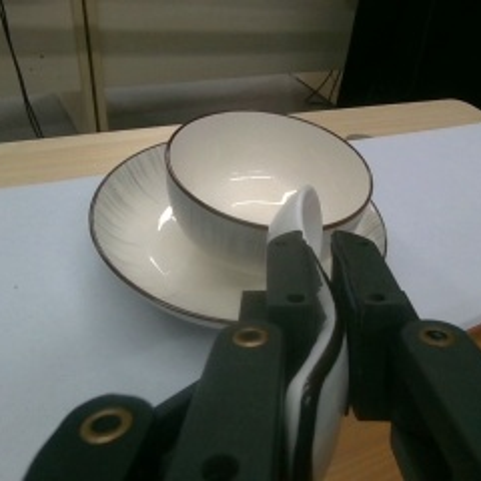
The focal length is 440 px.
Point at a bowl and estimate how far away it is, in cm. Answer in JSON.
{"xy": [245, 157], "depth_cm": 27.7}
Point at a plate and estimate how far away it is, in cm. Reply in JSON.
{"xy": [183, 281], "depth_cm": 25.6}
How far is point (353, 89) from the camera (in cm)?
141.6
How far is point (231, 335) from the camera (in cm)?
7.2
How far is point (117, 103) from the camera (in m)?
1.773
